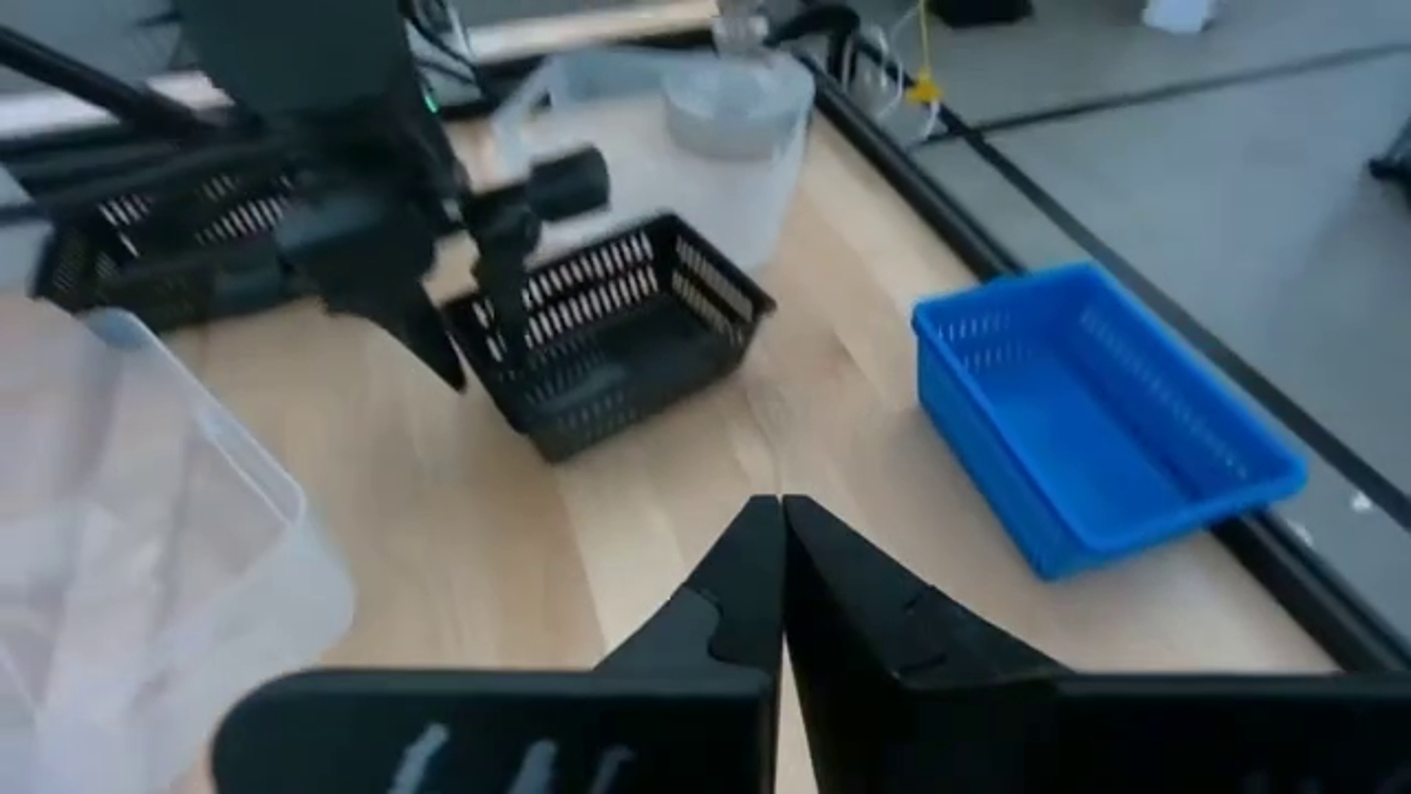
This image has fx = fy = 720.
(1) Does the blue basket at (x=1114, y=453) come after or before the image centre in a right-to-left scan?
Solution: before
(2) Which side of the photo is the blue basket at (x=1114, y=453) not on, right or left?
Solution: left
